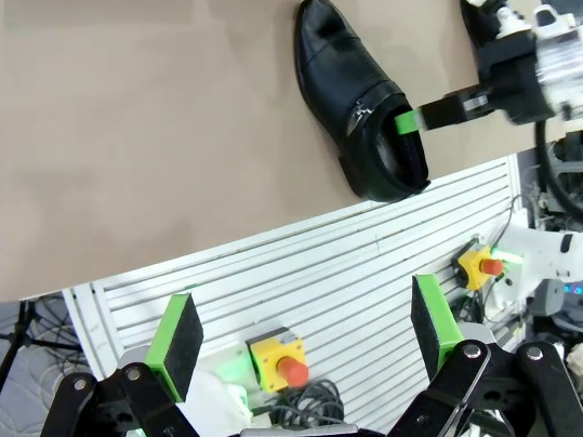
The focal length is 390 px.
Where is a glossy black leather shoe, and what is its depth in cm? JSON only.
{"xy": [348, 93], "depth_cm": 44.2}
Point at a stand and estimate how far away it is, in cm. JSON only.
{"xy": [20, 339], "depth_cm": 69.8}
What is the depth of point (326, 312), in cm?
66.2
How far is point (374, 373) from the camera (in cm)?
72.5
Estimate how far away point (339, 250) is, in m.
0.671
